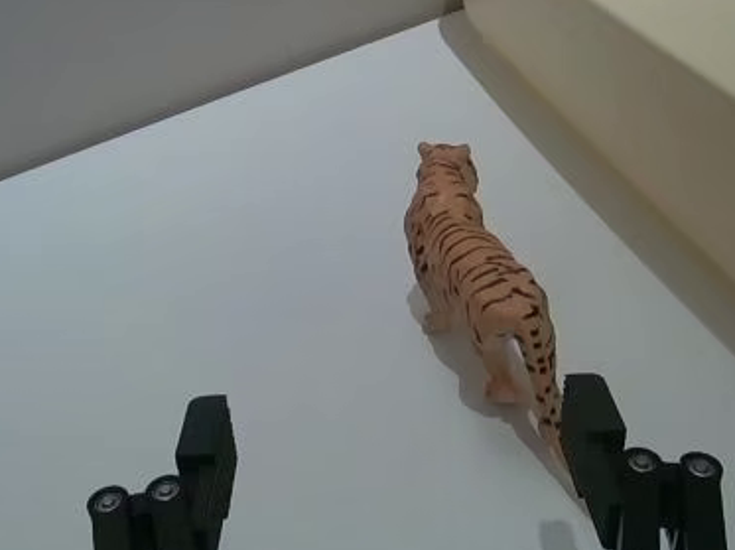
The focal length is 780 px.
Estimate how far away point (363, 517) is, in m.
0.229
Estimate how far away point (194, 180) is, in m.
0.362
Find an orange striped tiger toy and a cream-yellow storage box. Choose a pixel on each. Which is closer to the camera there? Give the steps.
Orange striped tiger toy: pixel (475, 286), depth: about 21.8 cm
Cream-yellow storage box: pixel (672, 146), depth: about 24.3 cm
Comparison: 21.8 < 24.3
Closer: orange striped tiger toy
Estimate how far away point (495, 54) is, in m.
0.392
